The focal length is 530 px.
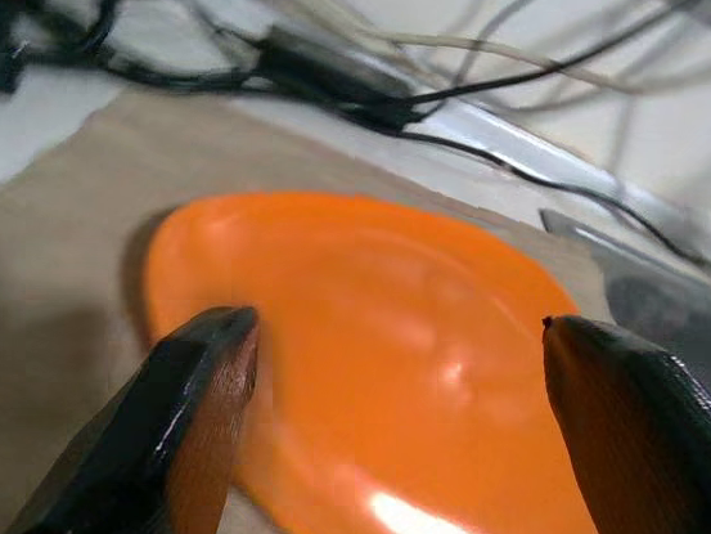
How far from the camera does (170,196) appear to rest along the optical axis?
25.3cm

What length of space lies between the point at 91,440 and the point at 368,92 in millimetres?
405

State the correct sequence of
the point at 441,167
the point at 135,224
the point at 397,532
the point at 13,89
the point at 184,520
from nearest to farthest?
the point at 184,520 < the point at 397,532 < the point at 135,224 < the point at 13,89 < the point at 441,167

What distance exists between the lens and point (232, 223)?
0.234 meters

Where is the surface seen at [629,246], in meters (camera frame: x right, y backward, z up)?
(0.251, -0.469, 0.018)

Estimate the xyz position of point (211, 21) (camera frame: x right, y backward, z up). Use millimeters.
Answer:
(-120, -435, 205)

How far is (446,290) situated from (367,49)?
0.897 feet

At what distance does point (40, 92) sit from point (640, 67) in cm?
46.6

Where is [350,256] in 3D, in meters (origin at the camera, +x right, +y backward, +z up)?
(-0.002, -0.262, 0.005)

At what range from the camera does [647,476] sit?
6.5 cm

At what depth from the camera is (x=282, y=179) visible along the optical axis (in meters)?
0.309

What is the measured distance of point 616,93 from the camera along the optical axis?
0.473 meters

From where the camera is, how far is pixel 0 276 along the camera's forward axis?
180 mm

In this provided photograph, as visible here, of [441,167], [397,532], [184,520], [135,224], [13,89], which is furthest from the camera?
[441,167]

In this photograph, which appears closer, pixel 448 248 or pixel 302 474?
pixel 302 474

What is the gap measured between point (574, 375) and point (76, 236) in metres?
0.195

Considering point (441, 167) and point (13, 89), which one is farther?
point (441, 167)

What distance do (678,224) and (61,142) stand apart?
55.3cm

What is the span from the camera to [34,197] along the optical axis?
0.721ft

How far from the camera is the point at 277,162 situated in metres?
0.323

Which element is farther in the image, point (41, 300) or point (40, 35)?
point (40, 35)

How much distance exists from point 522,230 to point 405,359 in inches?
7.85

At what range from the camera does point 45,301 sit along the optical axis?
17.8 cm
